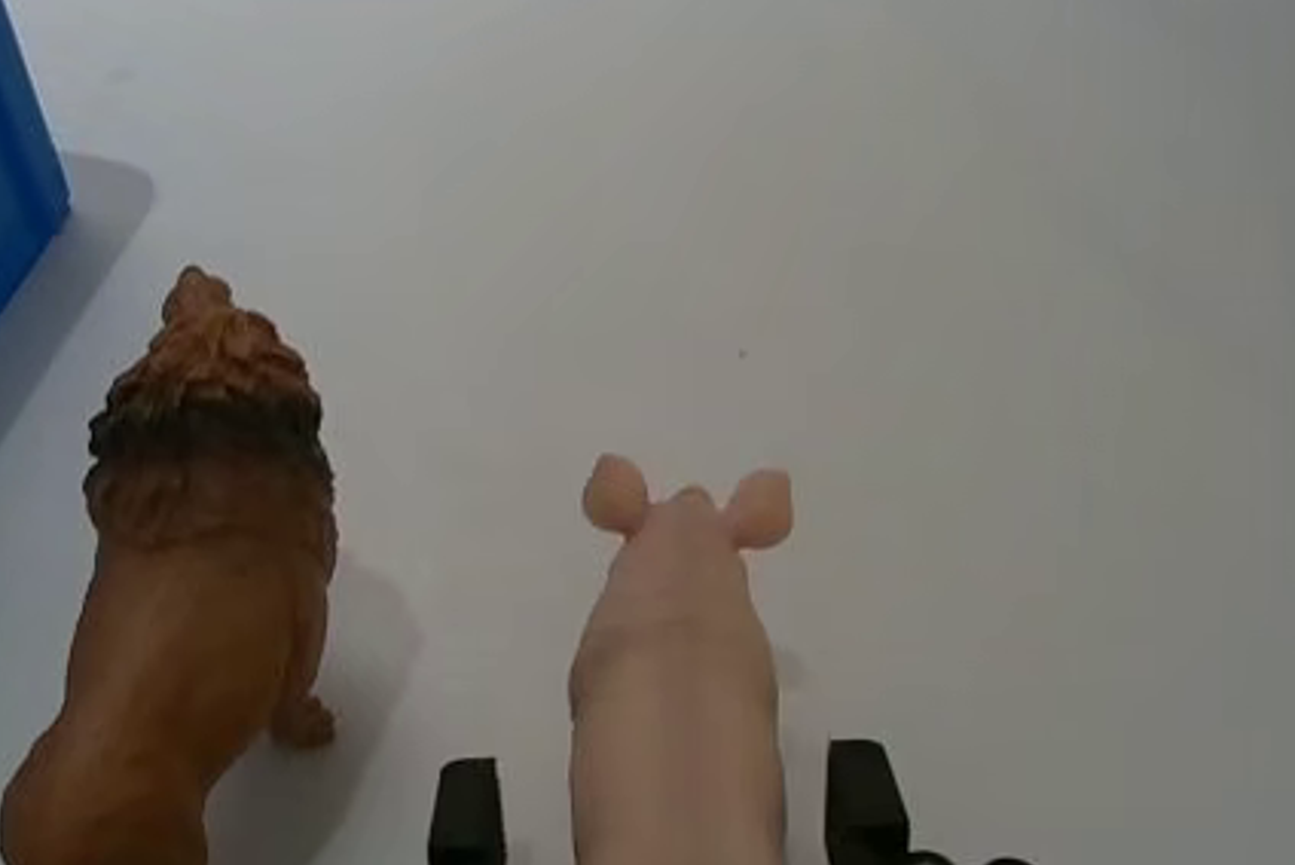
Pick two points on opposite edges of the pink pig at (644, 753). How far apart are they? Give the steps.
True size ~ 2.7 cm
Opposite edges: (572, 753), (780, 753)
Size in the image = 780 - 572 = 208 px
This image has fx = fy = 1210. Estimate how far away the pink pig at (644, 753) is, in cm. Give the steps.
Distance = focal length * true size / size in the image = 1210 * 2.7 / 208 = 15.7 cm
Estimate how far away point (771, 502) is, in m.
0.19
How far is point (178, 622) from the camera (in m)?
0.15
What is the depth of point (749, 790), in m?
0.15
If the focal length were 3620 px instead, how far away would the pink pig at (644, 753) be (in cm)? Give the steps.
Distance = focal length * true size / size in the image = 3620 * 2.7 / 208 = 47.0 cm
